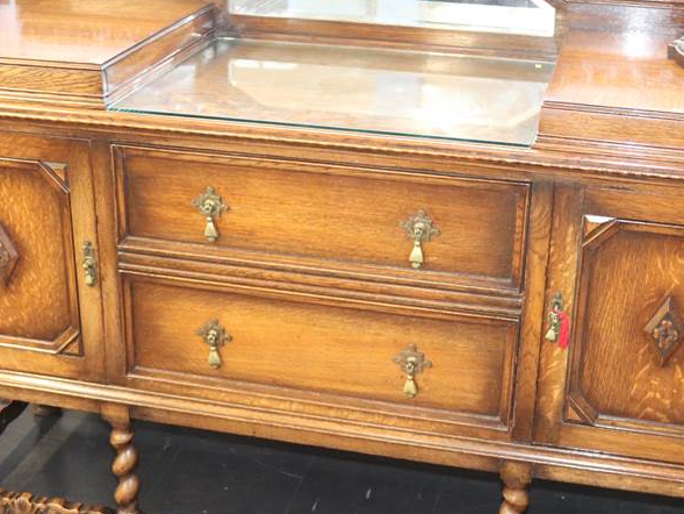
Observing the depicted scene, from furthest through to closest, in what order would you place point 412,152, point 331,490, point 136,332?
point 331,490 → point 136,332 → point 412,152

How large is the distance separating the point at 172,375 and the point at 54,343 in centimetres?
24

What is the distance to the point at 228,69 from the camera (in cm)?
225

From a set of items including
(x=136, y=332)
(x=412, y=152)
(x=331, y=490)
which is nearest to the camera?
(x=412, y=152)

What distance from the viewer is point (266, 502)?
2.62m

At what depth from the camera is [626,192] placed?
184 centimetres

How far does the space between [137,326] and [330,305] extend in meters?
0.40

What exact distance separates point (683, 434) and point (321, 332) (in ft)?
2.18

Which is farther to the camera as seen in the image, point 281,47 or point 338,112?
point 281,47

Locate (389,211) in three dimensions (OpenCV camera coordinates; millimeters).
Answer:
(82, -79, 1968)

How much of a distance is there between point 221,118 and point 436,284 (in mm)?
467

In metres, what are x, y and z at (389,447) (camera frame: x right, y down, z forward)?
(0.09, 0.35, 2.12)

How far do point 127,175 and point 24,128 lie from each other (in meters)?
0.20

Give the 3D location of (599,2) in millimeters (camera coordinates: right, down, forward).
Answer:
(515, -507, 2274)

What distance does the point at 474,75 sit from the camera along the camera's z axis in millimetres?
2233

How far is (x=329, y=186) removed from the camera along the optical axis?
6.48 feet

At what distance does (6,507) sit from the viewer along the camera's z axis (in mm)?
2438

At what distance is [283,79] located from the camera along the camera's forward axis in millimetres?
2173

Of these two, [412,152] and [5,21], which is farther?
[5,21]

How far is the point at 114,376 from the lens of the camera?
2.24 metres

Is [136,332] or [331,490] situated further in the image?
[331,490]

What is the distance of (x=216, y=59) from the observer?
231 cm

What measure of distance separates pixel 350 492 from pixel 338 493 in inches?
1.1
